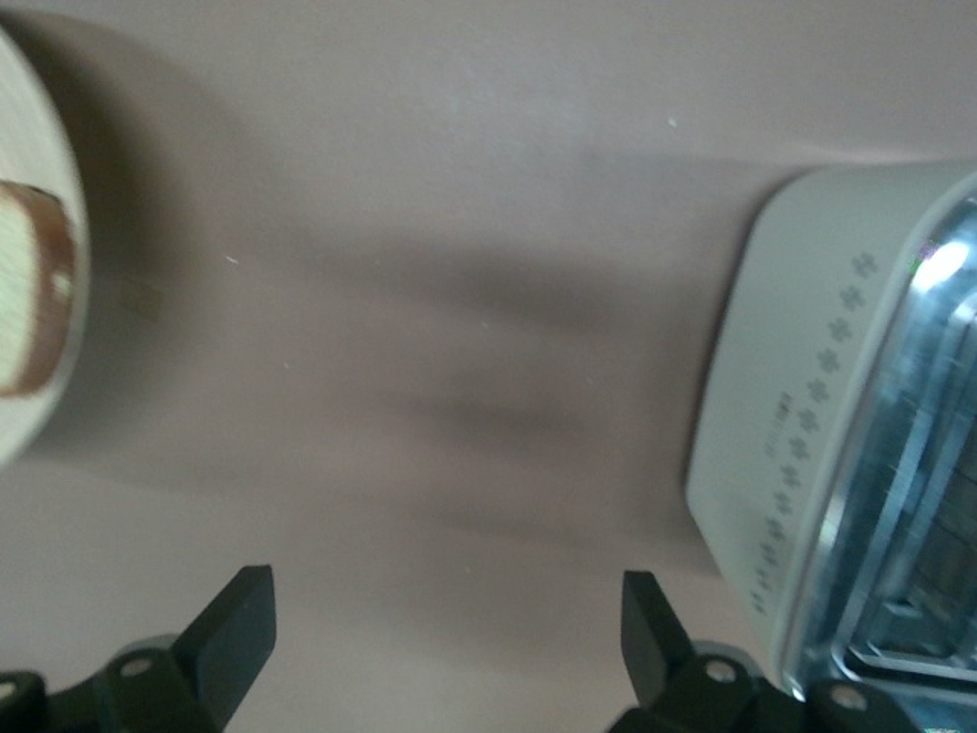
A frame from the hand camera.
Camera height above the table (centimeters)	38.2
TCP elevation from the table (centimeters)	24.3
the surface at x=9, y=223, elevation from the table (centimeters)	5.6
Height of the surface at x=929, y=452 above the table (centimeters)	17.9
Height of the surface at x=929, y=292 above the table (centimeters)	17.8
